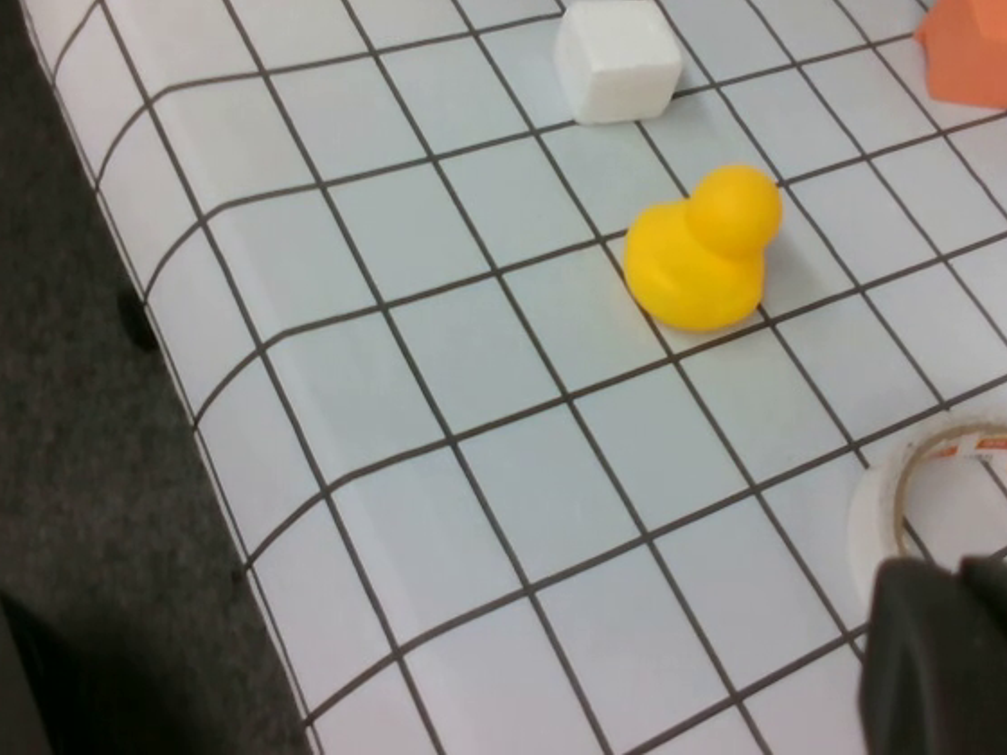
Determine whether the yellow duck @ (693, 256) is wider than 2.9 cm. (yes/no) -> Yes.
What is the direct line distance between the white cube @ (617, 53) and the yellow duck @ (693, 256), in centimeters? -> ~8.8 cm.
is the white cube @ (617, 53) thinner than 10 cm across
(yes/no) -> Yes.
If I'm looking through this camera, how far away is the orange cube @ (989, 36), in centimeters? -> ~43.5 cm.
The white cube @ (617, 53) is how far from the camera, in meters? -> ~0.393 m.
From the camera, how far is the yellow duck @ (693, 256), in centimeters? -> ~35.4 cm.
